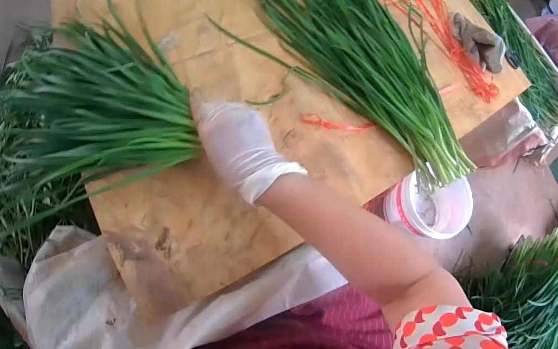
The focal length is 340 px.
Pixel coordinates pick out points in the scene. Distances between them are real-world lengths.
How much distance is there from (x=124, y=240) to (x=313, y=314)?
255 millimetres

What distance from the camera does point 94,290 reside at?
0.411m

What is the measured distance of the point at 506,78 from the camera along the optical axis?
579mm

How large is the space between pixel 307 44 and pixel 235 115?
232 millimetres

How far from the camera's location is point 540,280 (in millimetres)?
727

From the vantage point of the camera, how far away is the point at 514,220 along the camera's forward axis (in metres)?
1.040

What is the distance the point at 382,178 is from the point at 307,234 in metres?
0.204

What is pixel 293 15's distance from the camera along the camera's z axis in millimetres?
520

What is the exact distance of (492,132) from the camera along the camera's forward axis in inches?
34.14

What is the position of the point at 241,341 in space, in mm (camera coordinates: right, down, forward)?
(-50, 195, 361)

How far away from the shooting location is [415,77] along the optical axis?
1.577ft

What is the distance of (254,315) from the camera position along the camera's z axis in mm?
380

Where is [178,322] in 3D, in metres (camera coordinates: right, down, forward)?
(-0.123, 0.174, 0.358)

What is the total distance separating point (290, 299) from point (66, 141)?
0.346 m

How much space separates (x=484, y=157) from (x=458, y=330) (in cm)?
89.0

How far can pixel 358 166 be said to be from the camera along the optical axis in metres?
0.464

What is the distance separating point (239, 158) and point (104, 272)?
289 millimetres

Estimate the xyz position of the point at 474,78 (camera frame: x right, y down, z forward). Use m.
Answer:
(0.382, -0.186, 0.565)
